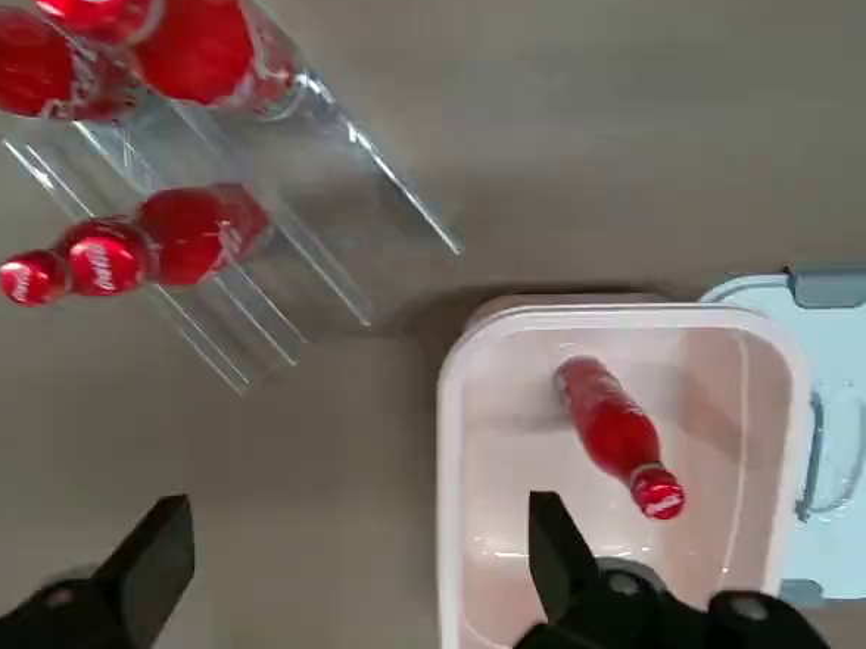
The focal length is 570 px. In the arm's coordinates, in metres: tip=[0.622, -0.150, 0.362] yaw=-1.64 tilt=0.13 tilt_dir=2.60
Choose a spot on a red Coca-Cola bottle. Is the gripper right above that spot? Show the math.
Red Coca-Cola bottle: at (199, 41)
Where the gripper would land: (411, 267)
Gap right in the picture: about -0.063 m
Gap up in the picture: about 0.131 m
Picture right, in the arm's axes = (cos(yaw), sin(yaw)) = (cos(-1.64), sin(-1.64)) = (-0.069, -0.998)
Picture up, in the arm's axes = (-sin(yaw), cos(yaw)) = (0.998, -0.069)
Move = gap right * picture right + gap up * picture up = -0.063 * (-0.069, -0.998) + 0.131 * (0.998, -0.069) = (0.135, 0.054) m
Goal = tip + move = (0.622, -0.150) + (0.135, 0.054) = (0.757, -0.096) m
Length of the move = sqrt(0.135^2 + 0.054^2) = 0.145 m
Lined up (within 0.02 m)? 0.145 >= 0.02, so no
